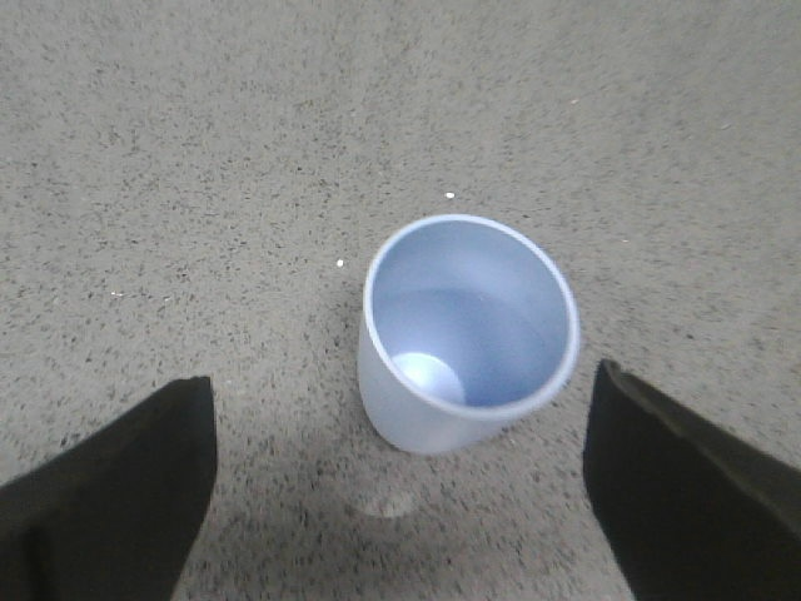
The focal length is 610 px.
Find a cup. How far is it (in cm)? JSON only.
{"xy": [468, 334], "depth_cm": 29.2}
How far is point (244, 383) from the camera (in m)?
0.295
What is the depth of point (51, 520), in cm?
6.6
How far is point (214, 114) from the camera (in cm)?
37.4
